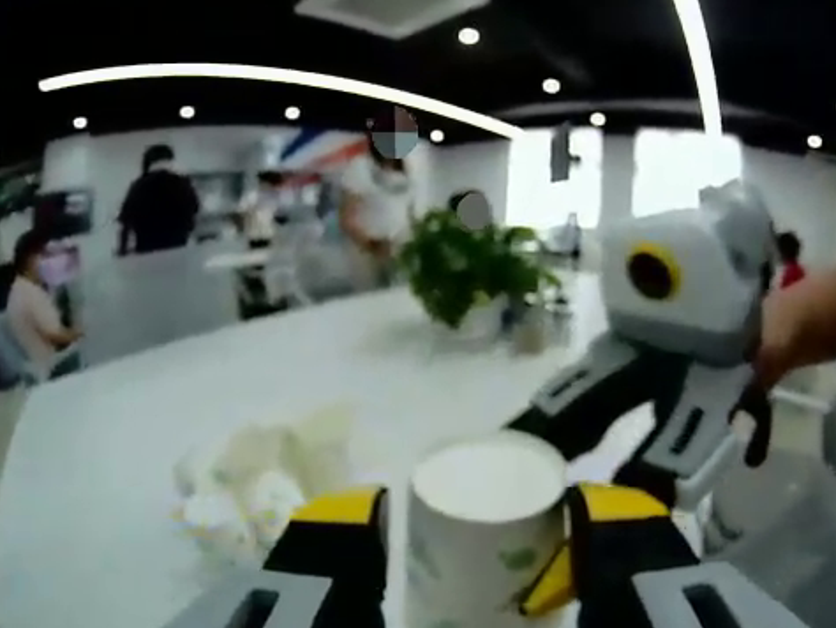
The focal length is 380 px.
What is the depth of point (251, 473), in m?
0.310
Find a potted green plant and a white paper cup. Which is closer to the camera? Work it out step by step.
Potted green plant: pixel (459, 269), depth ~ 74.8 cm
White paper cup: pixel (487, 494), depth ~ 10.7 cm
Comparison: 10.7 < 74.8
Closer: white paper cup
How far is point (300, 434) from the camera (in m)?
0.368
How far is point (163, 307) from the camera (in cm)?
81.1
